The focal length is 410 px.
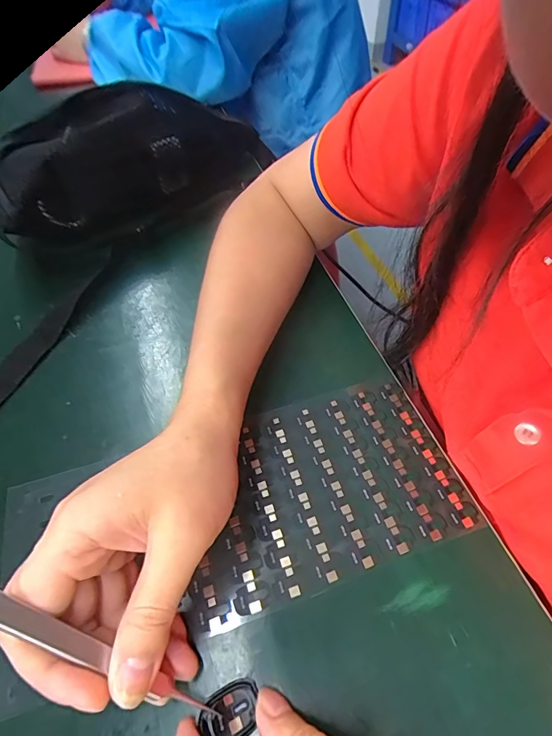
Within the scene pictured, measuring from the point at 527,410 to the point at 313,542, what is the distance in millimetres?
131

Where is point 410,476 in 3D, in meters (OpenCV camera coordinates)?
(0.082, 0.066, 0.245)

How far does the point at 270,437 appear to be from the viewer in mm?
265

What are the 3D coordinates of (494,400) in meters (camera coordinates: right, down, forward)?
(0.114, 0.017, 0.207)

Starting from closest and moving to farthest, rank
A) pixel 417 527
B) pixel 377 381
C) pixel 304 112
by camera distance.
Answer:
pixel 417 527 < pixel 377 381 < pixel 304 112

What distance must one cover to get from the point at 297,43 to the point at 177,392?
24.45 inches

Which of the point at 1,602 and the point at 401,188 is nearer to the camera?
the point at 1,602

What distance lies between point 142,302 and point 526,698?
1.136 feet

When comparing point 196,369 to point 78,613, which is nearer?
point 78,613

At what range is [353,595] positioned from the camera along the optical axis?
0.210 metres

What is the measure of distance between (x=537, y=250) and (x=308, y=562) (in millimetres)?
186

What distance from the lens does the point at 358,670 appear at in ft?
0.630

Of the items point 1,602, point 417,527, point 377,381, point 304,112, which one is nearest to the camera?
point 1,602

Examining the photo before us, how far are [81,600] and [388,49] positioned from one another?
2.796m

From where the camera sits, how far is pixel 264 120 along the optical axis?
67.7cm

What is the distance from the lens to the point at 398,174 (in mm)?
244

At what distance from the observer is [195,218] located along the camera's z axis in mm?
413

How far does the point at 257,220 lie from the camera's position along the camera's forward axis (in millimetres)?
310

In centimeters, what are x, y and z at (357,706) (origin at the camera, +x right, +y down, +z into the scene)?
(3.7, 15.2, 18.4)

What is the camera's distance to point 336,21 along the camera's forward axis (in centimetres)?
62.5

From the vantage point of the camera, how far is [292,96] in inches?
27.15

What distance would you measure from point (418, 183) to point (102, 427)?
0.253 m
